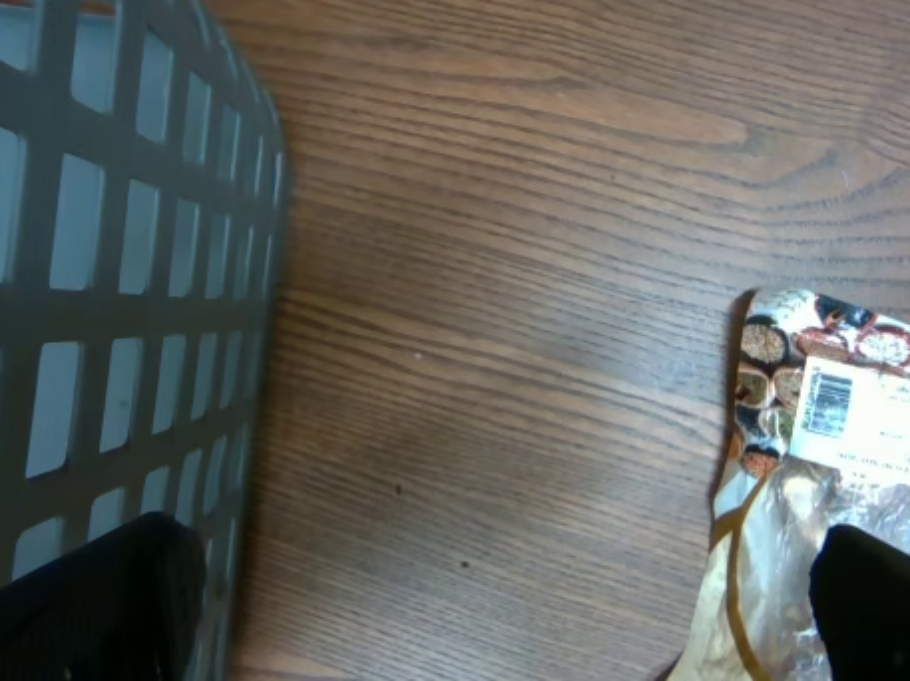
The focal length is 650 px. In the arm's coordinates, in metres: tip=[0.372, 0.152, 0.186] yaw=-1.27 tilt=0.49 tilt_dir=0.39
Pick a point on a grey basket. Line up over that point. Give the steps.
Grey basket: pixel (74, 184)
Where the gripper would land: (520, 412)
Error right in the image ~ -0.088 m
Error up in the image ~ 0.063 m
Image right, in the arm's axes = (cos(yaw), sin(yaw)) = (cos(-1.27), sin(-1.27)) = (0.296, -0.955)
Image up, in the arm's axes = (-sin(yaw), cos(yaw)) = (0.955, 0.296)
Move = error right * image right + error up * image up = -0.088 * (0.296, -0.955) + 0.063 * (0.955, 0.296) = (0.034, 0.103) m
New position = tip + move = (0.372, 0.152) + (0.034, 0.103) = (0.406, 0.255) m
Length of the move = sqrt(0.034**2 + 0.103**2) = 0.108 m
Lined up already (within 0.02 m)? 0.108 >= 0.02, so no
